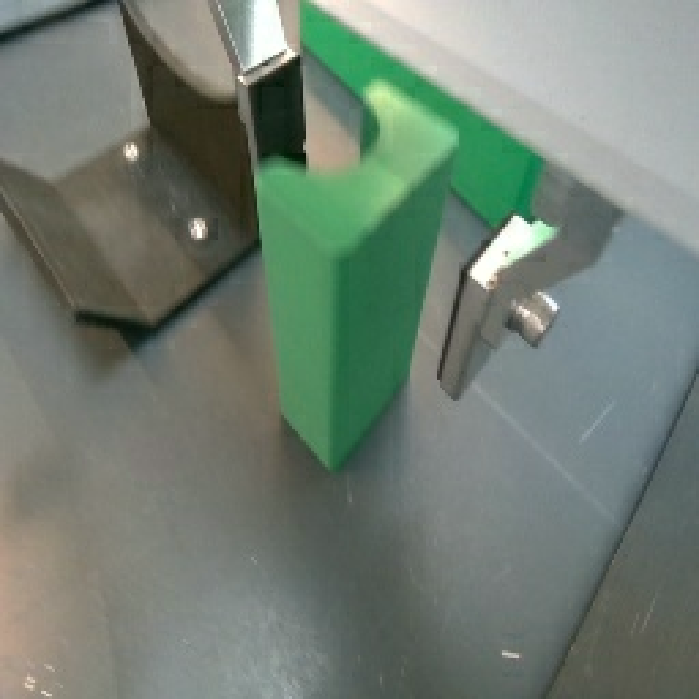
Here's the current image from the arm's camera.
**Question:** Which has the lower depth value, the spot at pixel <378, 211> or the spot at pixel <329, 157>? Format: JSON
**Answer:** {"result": "spot at pixel <378, 211>"}

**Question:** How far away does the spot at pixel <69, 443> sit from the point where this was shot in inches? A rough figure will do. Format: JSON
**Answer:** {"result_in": 8}

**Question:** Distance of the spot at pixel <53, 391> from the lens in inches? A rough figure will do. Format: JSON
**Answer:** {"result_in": 8}

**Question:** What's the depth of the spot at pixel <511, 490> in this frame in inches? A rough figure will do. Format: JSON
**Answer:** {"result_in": 7}

